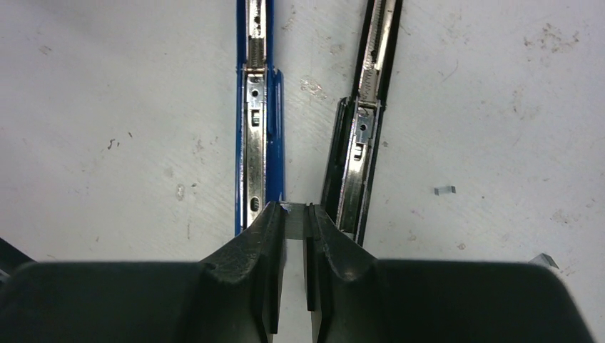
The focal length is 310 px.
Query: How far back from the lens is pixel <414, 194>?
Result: Around 0.225m.
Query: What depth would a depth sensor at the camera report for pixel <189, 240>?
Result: 0.230m from the camera.
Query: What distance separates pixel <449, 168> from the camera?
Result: Approximately 0.223m.
